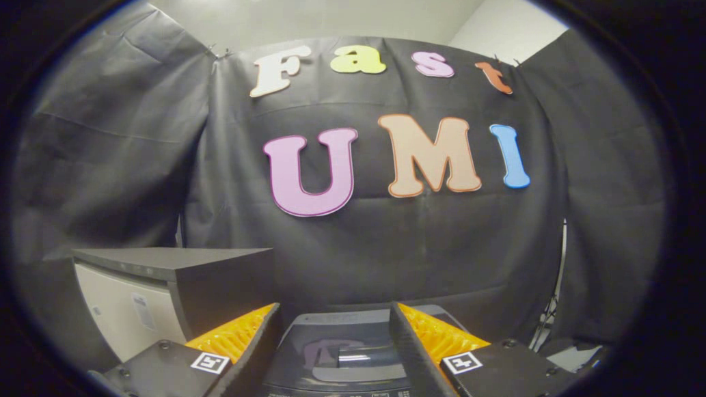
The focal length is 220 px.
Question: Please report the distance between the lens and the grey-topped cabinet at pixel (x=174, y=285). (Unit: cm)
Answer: 15.9 cm

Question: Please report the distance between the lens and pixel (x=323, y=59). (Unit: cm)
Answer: 75.5 cm

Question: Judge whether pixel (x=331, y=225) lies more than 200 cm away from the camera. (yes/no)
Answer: No

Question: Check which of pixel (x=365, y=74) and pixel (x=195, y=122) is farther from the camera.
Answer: Pixel (x=365, y=74)

